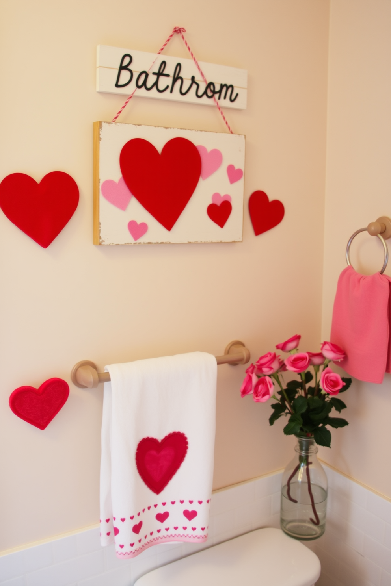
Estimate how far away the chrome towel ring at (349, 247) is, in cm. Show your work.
Opposite edges: (357, 230), (382, 274)
True size ~ 11.9 cm
Size in pixels = sqrt((382 - 357)**2 + (274 - 230)**2) = 51 px
Focal length ~ 480 px
Depth = focal length * true size / size in pixels = 480 * 11.9 / 51 = 112.0 cm
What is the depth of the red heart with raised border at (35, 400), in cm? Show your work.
Opposite edges: (58, 378), (24, 420)
True size ~ 11.2 cm
Size in pixels = sqrt((58 - 24)**2 + (420 - 378)**2) = 54 px
Depth = focal length * true size / size in pixels = 480 * 11.2 / 54 = 99.6 cm
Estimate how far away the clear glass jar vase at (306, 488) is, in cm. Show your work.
Opposite edges: (307, 437), (301, 540)
True size ~ 27.6 cm
Size in pixels = sqrt((307 - 301)**2 + (540 - 437)**2) = 103 px
Depth = focal length * true size / size in pixels = 480 * 27.6 / 103 = 128.6 cm
